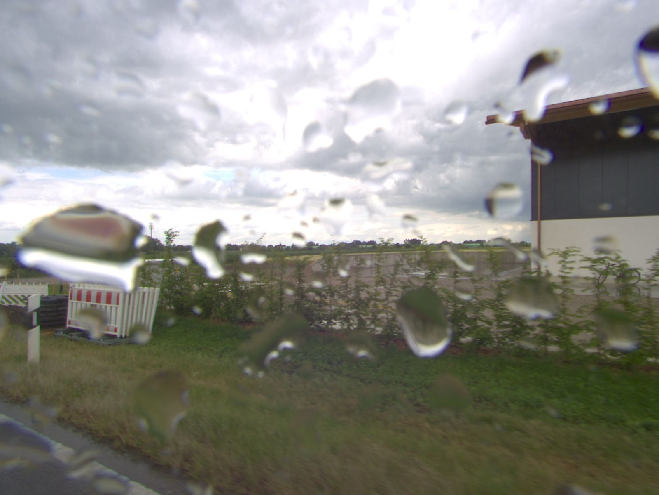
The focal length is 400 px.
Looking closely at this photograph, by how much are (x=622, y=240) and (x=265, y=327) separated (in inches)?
709

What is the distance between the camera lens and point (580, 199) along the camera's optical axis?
19562 millimetres

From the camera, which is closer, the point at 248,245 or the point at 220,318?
the point at 248,245

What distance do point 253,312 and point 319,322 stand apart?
2.10 m

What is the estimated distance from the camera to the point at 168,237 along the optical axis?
11.1m

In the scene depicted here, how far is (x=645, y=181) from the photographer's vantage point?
18.1m

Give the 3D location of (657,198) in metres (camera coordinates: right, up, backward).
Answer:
(14.82, 2.11, -17.87)

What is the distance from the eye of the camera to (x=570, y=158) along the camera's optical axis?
19771mm

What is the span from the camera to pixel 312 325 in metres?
8.59

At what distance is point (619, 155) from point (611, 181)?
1.17m

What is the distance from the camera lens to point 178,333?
366 inches

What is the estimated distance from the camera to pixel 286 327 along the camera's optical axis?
8737 millimetres

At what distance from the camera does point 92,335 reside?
32.1 feet

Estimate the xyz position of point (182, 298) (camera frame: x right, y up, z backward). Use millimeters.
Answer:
(-3831, -1292, -10612)

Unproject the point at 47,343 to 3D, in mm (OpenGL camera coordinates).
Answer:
(-5271, -1726, -7687)

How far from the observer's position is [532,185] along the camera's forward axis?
20.6 m

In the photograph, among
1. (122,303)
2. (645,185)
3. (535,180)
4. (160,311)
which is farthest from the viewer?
(535,180)

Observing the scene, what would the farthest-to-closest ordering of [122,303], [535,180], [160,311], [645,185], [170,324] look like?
[535,180] > [645,185] > [160,311] > [170,324] > [122,303]

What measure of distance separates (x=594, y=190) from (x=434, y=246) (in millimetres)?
16415

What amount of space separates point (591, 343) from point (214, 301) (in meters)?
8.76

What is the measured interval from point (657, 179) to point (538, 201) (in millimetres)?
4910

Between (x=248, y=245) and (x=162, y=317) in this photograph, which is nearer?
(x=248, y=245)
